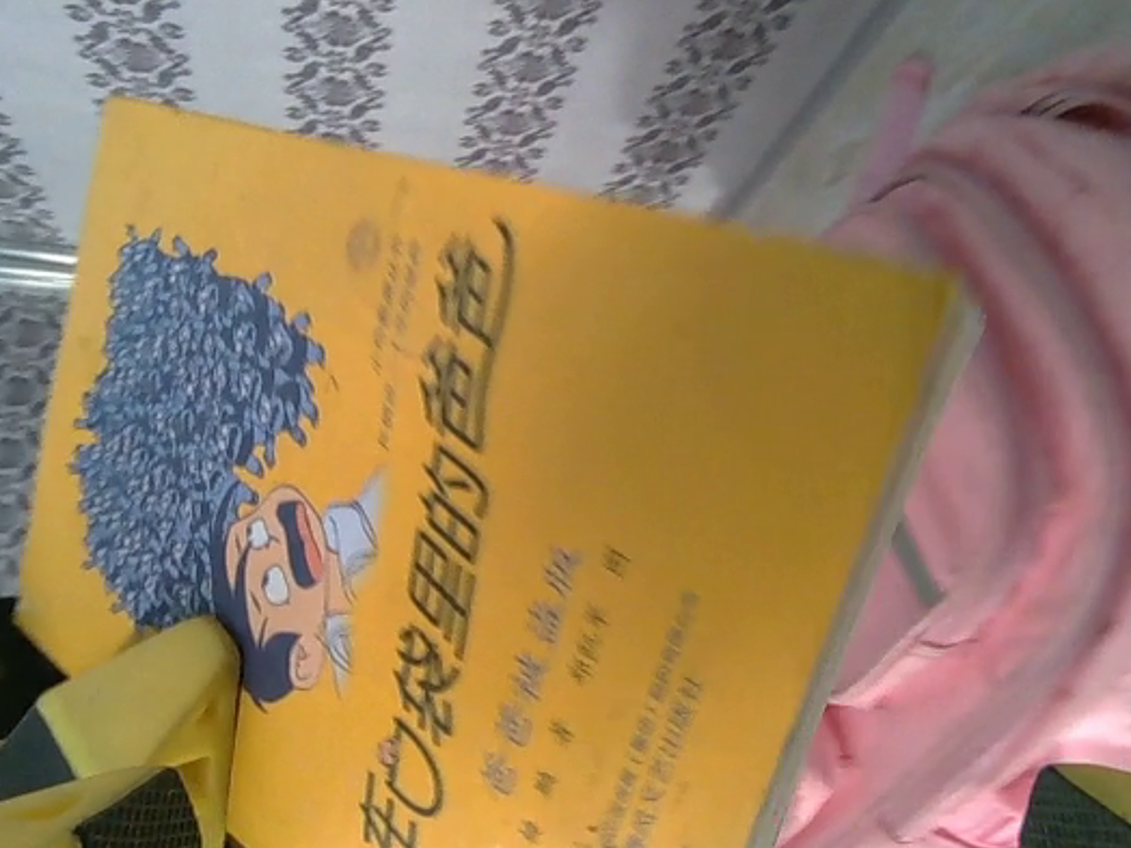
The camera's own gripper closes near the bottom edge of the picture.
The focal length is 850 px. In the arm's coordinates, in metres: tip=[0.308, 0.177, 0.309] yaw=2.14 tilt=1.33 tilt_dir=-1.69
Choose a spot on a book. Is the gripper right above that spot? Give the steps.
Book: pixel (527, 473)
Spot straight below the gripper: (778, 799)
Offset right in the picture: about -0.026 m
Offset up in the picture: about 0.044 m
Picture right, in the arm's axes = (cos(yaw), sin(yaw)) = (cos(2.14), sin(2.14)) = (-0.539, 0.842)
Picture up, in the arm's axes = (-sin(yaw), cos(yaw)) = (-0.842, -0.539)
Move = offset right * picture right + offset up * picture up = -0.026 * (-0.539, 0.842) + 0.044 * (-0.842, -0.539) = (-0.023, -0.046) m
New position = tip + move = (0.308, 0.177) + (-0.023, -0.046) = (0.285, 0.131) m
Distance to move = sqrt((-0.023)^2 + (-0.046)^2) = 0.051 m
Lined up (within 0.02 m)? 0.051 >= 0.02, so no
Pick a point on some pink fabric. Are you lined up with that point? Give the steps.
Pink fabric: pixel (1104, 510)
Spot straight below the gripper: (778, 799)
Offset right in the picture: about -0.108 m (measured in the arm's xy plane; from this camera angle, the point appears right of the landing spot)
Offset up in the picture: about 0.065 m
Picture right, in the arm's axes = (cos(yaw), sin(yaw)) = (cos(2.14), sin(2.14)) = (-0.539, 0.842)
Picture up, in the arm's axes = (-sin(yaw), cos(yaw)) = (-0.842, -0.539)
Move = offset right * picture right + offset up * picture up = -0.108 * (-0.539, 0.842) + 0.065 * (-0.842, -0.539) = (0.003, -0.126) m
New position = tip + move = (0.308, 0.177) + (0.003, -0.126) = (0.311, 0.051) m
Distance to move = sqrt(0.003^2 + (-0.126)^2) = 0.126 m
Lined up (within 0.02 m)? 0.126 >= 0.02, so no
